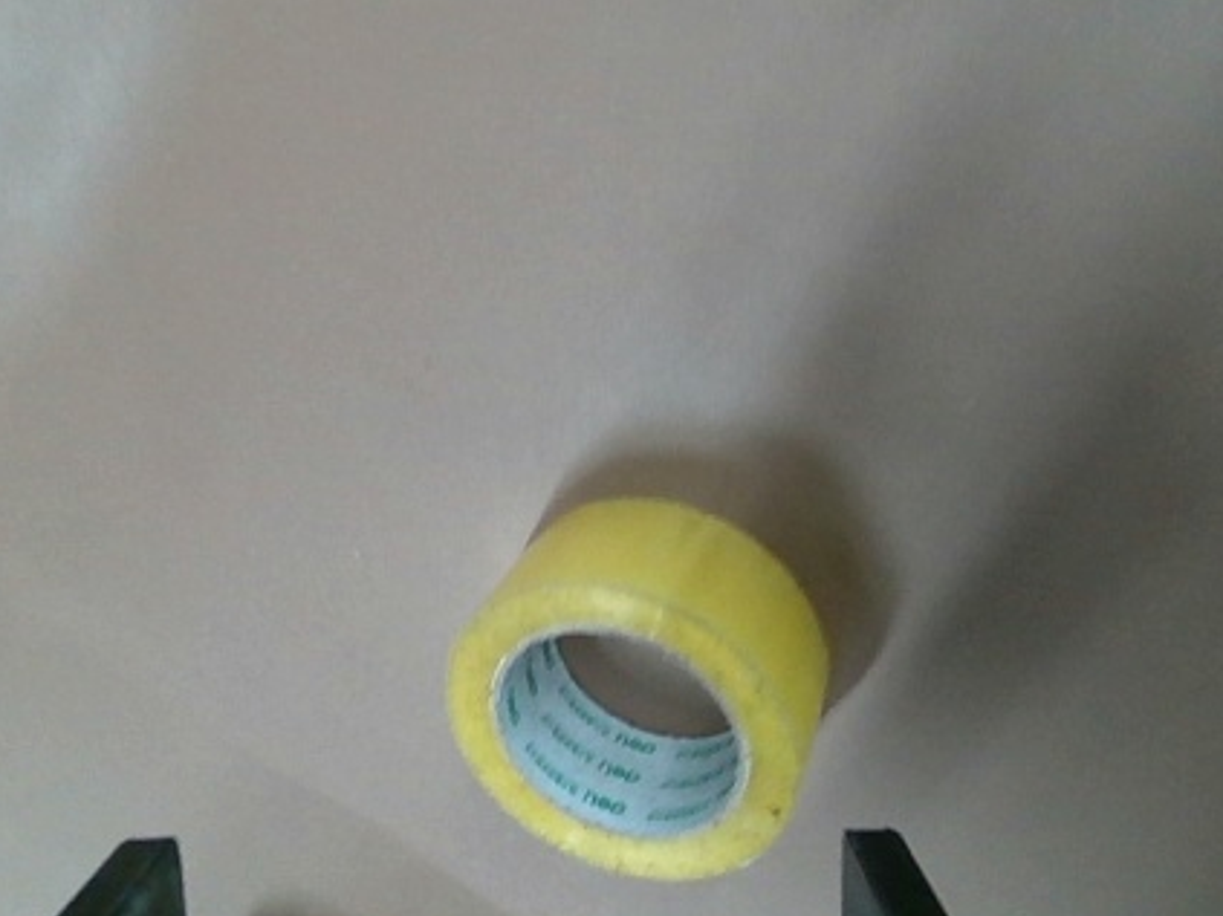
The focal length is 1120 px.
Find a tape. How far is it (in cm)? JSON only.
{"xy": [640, 801], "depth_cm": 35.5}
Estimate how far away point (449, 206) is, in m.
0.336
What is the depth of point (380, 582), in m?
0.412
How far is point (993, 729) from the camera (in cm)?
34.7
